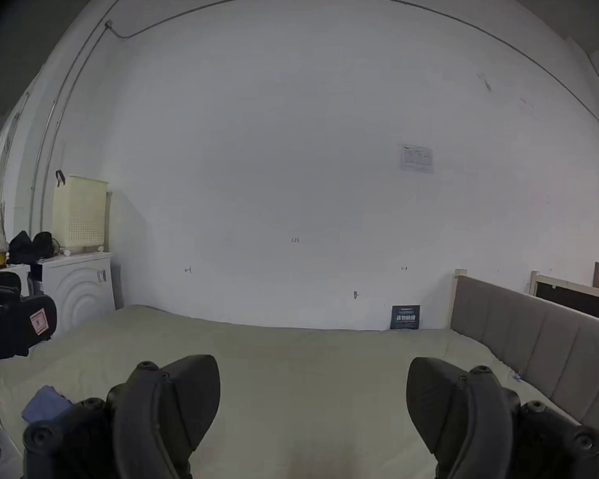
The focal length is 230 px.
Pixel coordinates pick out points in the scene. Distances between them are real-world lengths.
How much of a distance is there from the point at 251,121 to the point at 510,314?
63.69 inches

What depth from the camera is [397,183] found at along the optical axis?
1153mm

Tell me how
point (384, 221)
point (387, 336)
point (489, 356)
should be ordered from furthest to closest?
point (384, 221) → point (387, 336) → point (489, 356)

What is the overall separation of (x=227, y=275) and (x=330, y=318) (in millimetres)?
628

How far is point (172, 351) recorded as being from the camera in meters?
0.753

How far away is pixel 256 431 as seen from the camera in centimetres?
41.1

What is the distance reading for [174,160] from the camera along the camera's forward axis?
1256 mm

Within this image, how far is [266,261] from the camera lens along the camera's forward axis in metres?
1.204

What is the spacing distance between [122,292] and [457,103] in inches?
106.05

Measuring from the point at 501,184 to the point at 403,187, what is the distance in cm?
77.3

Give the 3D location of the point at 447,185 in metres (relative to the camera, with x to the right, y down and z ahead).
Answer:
(0.865, -0.339, 1.125)

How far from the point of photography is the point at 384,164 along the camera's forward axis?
1.160 metres

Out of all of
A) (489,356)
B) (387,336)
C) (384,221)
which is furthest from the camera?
(384,221)

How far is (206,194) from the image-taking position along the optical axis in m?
1.236

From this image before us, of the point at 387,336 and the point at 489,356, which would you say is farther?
the point at 387,336

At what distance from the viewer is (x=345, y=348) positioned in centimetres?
90.5

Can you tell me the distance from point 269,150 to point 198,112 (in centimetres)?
60.5

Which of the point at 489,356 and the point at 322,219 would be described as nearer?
the point at 489,356

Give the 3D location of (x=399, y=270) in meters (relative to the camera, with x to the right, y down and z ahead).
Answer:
(0.550, 0.166, 1.150)

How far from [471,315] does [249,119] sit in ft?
5.345

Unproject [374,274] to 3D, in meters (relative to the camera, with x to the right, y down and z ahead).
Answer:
(0.406, 0.187, 1.161)

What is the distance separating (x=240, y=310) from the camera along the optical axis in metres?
1.209

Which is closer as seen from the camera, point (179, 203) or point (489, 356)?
point (489, 356)
